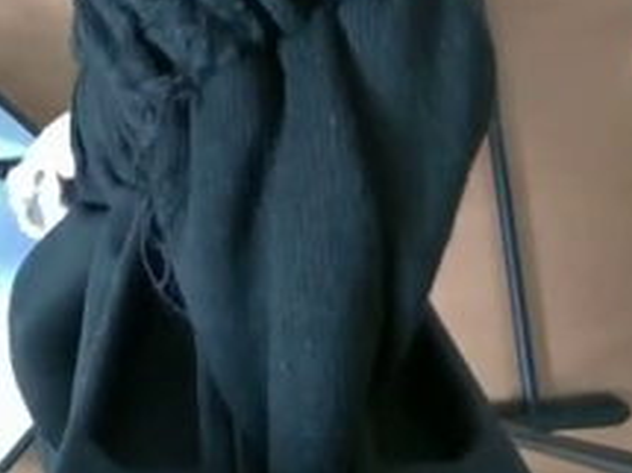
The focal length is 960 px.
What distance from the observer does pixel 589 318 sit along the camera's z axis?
4.078 ft

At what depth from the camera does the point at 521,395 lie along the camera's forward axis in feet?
4.01

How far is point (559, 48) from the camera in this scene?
1.26m

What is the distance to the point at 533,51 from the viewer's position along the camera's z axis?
49.66 inches

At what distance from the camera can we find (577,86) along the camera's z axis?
1.26m

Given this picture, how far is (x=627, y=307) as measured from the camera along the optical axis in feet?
4.10

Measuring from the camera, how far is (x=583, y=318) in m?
1.24

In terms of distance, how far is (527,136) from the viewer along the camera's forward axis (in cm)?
125.3
